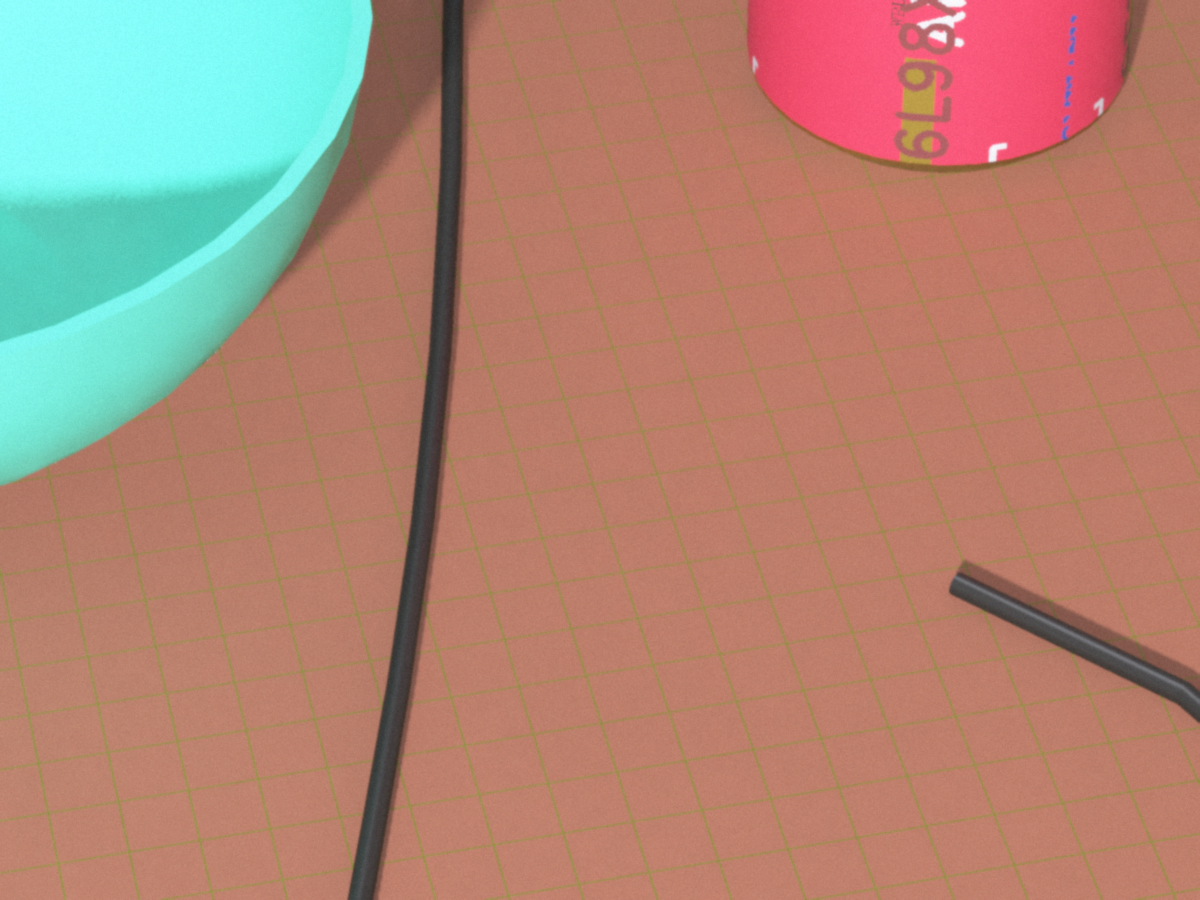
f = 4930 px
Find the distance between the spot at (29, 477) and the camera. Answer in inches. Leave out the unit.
30.7

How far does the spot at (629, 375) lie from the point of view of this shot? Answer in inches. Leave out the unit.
31.4

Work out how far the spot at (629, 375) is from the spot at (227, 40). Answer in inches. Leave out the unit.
3.5

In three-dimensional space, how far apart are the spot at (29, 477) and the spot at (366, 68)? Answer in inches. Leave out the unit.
4.6

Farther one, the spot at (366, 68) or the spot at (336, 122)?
spot at (366, 68)

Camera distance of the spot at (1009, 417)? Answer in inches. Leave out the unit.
31.1

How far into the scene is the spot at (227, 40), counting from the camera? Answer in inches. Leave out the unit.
32.0

